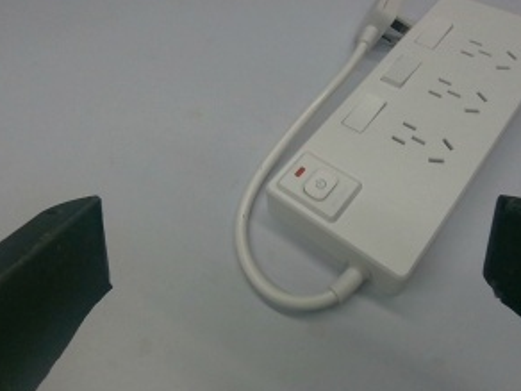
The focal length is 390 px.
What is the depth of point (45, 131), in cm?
28.8
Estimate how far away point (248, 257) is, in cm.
21.3
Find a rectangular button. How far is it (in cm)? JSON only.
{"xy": [370, 106], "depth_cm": 23.5}
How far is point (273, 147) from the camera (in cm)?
24.7
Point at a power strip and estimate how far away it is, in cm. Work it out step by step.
Location: (368, 188)
Edge pixels: (359, 87), (479, 164)
Apparent size = sqrt((479 - 359)^2 + (164 - 87)^2) = 143 px
Actual size ≈ 8.3 cm
Depth = focal length * actual size / apparent size = 390 * 8.3 / 143 = 22.6 cm
